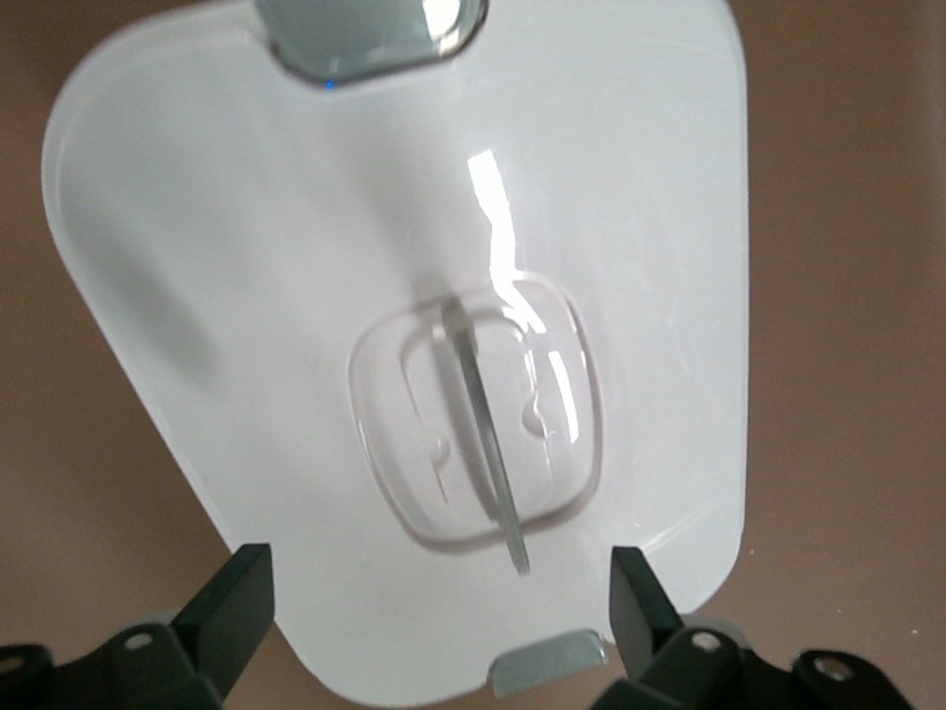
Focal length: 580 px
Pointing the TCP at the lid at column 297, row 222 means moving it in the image up.
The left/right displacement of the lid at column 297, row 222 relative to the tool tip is 5 cm to the left.
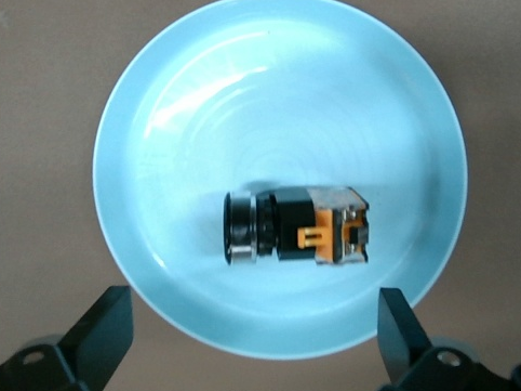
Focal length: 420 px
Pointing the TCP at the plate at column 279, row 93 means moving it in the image up.
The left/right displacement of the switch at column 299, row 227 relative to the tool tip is 2 cm to the right.
